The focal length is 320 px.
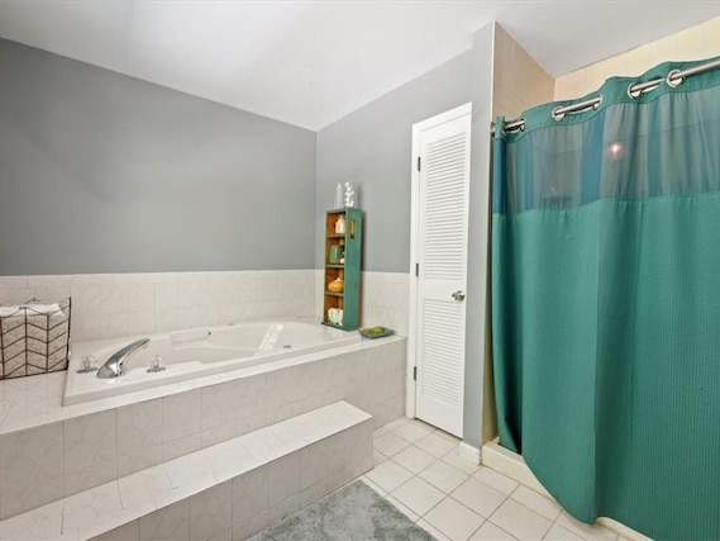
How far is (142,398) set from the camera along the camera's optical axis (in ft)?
4.87

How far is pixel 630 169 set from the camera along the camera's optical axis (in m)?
1.31

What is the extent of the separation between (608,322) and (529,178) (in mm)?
797

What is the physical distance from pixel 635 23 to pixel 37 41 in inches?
138

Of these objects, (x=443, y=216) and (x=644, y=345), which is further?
(x=443, y=216)

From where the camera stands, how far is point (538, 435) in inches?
62.5

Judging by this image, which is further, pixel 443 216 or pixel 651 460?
pixel 443 216

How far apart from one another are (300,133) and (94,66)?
1604 mm

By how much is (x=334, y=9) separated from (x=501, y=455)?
102 inches

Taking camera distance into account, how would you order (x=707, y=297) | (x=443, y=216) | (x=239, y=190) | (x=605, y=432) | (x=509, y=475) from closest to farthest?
(x=707, y=297) → (x=605, y=432) → (x=509, y=475) → (x=443, y=216) → (x=239, y=190)

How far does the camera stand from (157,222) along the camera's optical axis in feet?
8.54

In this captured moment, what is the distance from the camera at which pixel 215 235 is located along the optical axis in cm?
287

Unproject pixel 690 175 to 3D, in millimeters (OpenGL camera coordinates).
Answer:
(1268, 363, -1178)

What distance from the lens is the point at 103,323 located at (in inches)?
94.0

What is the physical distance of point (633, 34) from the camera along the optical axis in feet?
5.77

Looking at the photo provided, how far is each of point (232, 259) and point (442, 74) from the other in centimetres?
226

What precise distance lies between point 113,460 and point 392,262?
6.41 feet

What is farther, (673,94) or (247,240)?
(247,240)

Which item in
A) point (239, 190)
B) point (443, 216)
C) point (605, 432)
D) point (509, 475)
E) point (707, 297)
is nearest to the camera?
point (707, 297)

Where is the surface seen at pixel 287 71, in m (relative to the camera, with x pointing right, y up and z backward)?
(-0.52, 1.44, -2.37)

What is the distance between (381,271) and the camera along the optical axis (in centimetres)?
268

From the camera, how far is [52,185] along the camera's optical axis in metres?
2.24

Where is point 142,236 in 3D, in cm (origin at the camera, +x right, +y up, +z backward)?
(-165, 26, -254)
